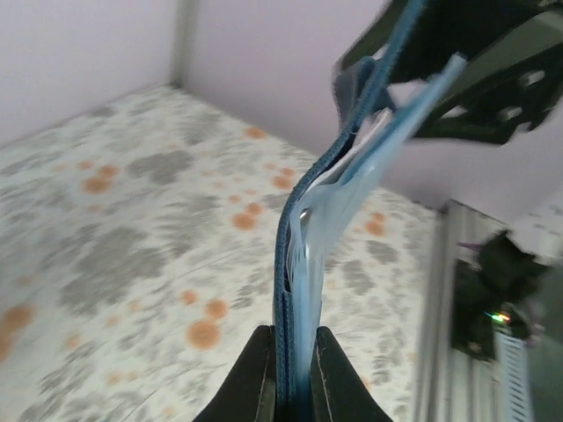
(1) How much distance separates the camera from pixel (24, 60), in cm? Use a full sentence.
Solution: In this image, the depth of pixel (24, 60) is roughly 57.2 cm.
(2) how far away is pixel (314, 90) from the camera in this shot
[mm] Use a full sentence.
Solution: From the viewpoint of this photo, pixel (314, 90) is 852 mm away.
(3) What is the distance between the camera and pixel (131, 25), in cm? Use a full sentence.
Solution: Pixel (131, 25) has a depth from the camera of 74.1 cm.
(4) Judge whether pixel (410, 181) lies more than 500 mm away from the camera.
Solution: yes
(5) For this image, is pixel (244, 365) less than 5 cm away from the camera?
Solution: no
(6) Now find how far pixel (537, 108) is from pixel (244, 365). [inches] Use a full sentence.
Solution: As the crow flies, pixel (244, 365) to pixel (537, 108) is 7.9 in.
